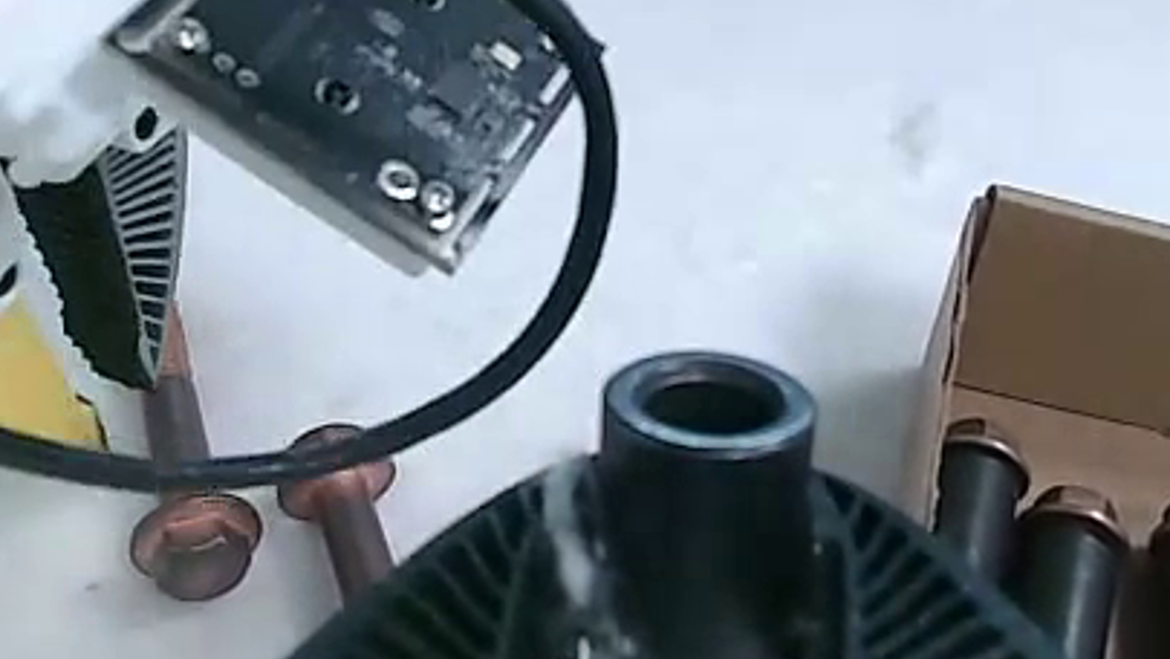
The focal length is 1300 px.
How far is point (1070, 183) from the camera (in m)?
0.32
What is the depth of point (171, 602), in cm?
20.4
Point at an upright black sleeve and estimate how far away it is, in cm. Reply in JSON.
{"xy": [706, 461], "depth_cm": 11.1}
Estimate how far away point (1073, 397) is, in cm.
26.0
